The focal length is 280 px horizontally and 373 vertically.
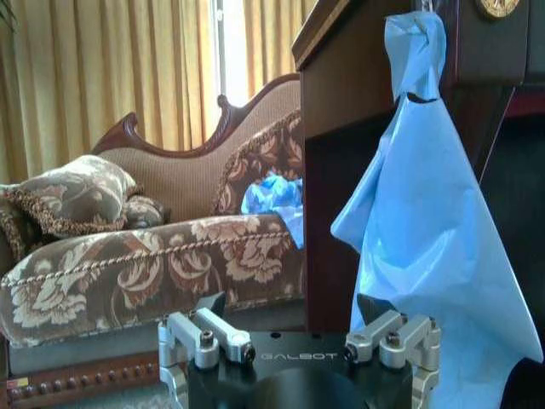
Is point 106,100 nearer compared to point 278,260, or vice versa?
point 278,260

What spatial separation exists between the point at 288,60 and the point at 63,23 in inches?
69.54

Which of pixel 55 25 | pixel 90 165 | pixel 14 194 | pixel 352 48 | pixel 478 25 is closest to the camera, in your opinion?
pixel 478 25

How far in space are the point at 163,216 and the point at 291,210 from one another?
89.0 centimetres

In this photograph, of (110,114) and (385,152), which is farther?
(110,114)

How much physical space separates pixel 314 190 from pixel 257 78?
77.69 inches

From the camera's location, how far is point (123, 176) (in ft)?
4.820

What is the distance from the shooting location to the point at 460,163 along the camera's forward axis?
9.79 inches

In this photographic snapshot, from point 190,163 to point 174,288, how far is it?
1.003 metres

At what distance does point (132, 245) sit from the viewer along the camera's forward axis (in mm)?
881

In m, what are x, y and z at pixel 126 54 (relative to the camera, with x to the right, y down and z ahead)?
(-1.170, -0.919, 2.167)

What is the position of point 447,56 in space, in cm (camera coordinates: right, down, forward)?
(15.9, -10.5, 25.2)

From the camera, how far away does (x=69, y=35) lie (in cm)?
209.1

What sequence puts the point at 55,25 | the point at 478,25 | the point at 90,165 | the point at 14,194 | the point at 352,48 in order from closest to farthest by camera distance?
the point at 478,25 → the point at 352,48 → the point at 14,194 → the point at 90,165 → the point at 55,25

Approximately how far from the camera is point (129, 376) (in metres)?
0.924

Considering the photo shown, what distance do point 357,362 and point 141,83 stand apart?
247.2cm

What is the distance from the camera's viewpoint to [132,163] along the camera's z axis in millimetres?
1672

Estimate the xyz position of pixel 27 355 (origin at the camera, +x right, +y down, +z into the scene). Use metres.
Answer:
(-0.779, 0.346, 0.867)

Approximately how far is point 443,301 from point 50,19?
2.824 m

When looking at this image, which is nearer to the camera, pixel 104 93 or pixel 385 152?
pixel 385 152

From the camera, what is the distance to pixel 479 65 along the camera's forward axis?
24.5 centimetres

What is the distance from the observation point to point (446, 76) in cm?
25.3

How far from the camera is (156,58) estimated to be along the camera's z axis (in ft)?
7.270
